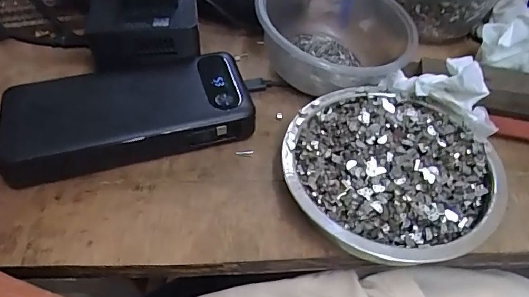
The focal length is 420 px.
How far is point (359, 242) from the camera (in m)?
0.234
